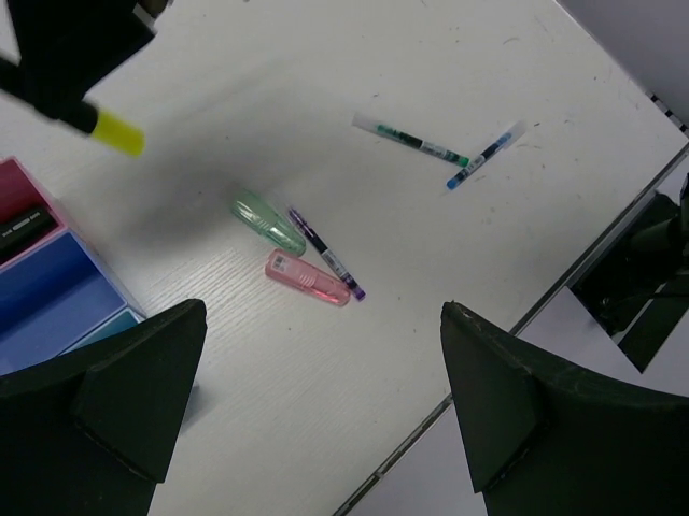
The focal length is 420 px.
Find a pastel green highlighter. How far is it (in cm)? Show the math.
Location: (267, 221)
Opposite edges: (234, 196), (305, 250)
Span in pixels = √((305 - 234)² + (250 - 196)²) = 89 px
True span ≈ 8.7 cm
Distance from the camera = focal length × true span / span in pixels = 420 × 8.7 / 89 = 41.1 cm
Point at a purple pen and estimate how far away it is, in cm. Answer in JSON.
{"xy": [325, 254], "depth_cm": 41.5}
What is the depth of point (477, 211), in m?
0.475
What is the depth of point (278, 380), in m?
0.381
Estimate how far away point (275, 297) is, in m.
0.401
